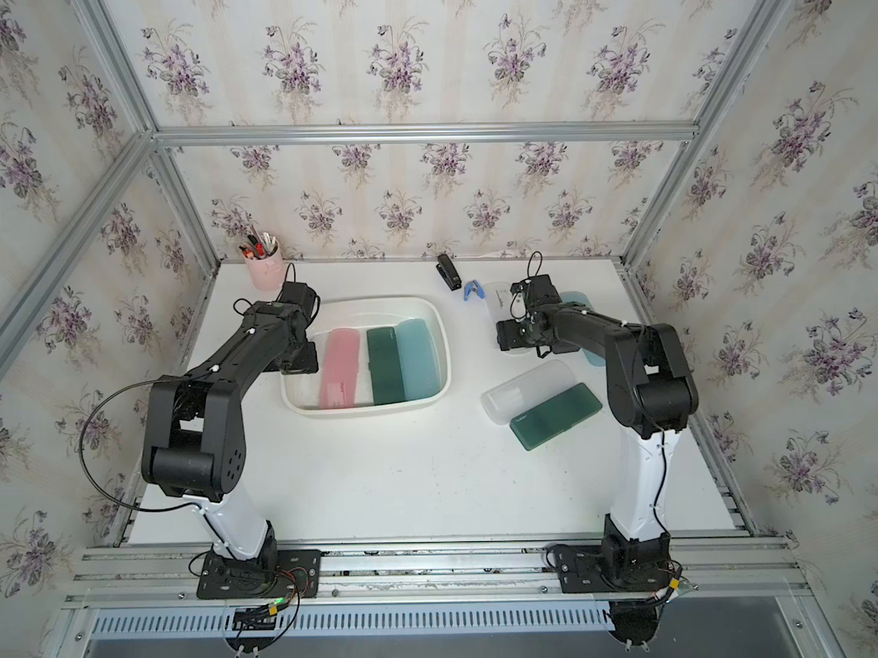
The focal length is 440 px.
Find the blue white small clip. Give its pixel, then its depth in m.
(473, 285), 1.156 m
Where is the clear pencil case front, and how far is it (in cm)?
(503, 402), 94.2 cm
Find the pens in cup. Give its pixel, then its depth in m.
(254, 248), 1.083 m
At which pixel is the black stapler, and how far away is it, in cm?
(445, 265), 117.0 cm
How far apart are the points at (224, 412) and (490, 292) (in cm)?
80.7
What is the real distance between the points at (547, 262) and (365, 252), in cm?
52.4
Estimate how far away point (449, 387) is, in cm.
89.3
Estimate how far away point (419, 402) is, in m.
0.870
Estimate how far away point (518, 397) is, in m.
0.952
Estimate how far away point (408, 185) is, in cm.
110.1
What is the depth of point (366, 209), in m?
1.148
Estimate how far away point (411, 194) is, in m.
1.122
